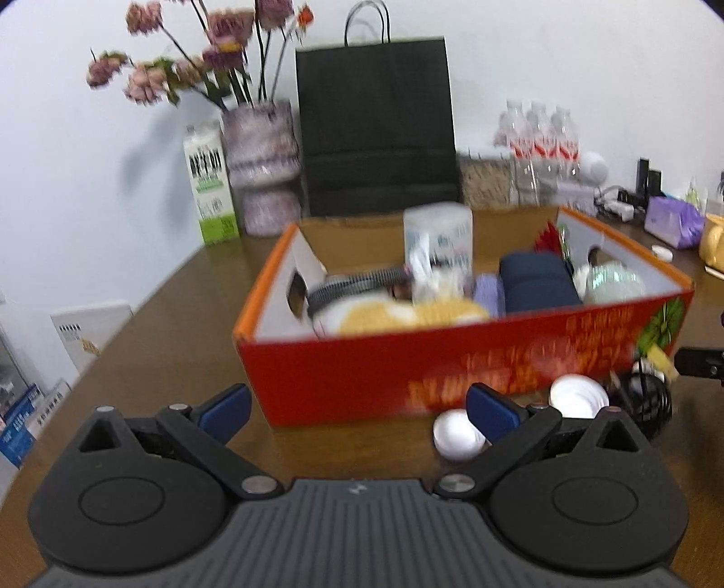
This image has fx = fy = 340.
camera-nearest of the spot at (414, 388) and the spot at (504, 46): the spot at (414, 388)
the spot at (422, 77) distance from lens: 46.3 centimeters
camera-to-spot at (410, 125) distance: 50.6 centimeters
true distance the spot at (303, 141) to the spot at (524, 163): 40.8 centimeters
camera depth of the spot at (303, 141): 52.2 centimeters
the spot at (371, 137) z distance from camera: 52.0 centimeters
